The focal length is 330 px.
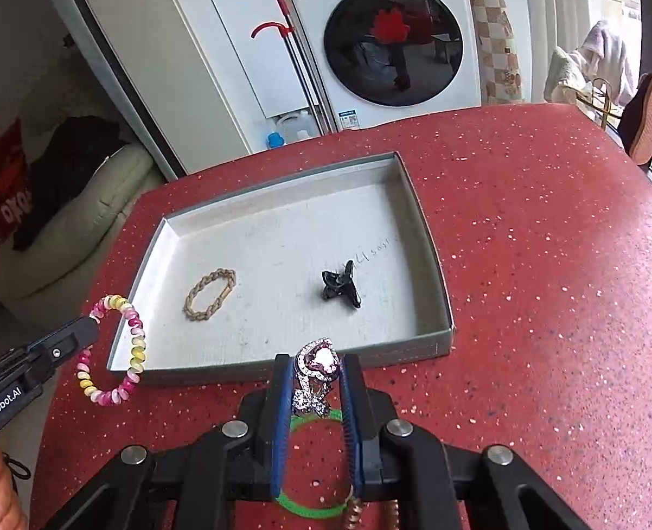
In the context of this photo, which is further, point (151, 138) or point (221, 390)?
point (151, 138)

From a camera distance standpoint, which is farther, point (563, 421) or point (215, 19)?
point (215, 19)

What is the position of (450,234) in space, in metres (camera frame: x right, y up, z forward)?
(0.112, 0.029, 0.286)

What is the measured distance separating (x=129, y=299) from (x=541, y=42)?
1.32 m

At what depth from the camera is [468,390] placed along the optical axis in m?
0.20

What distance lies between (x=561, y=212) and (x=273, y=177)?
35.0cm

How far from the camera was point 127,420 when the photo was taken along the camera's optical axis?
9.82 inches

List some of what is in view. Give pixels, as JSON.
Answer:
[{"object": "green ring", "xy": [309, 511]}]

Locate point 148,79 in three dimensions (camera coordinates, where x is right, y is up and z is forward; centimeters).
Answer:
(-53.6, 58.0, 80.5)

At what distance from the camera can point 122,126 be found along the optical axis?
113.4 cm

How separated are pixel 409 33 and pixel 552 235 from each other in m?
1.04

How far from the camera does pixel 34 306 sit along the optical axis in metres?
0.99

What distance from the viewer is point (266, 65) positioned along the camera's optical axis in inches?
42.45

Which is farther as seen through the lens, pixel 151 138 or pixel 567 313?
pixel 151 138

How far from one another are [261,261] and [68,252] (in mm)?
939

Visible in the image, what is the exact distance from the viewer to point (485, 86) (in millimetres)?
1102

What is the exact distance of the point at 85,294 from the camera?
0.99m

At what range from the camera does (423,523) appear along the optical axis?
0.04m
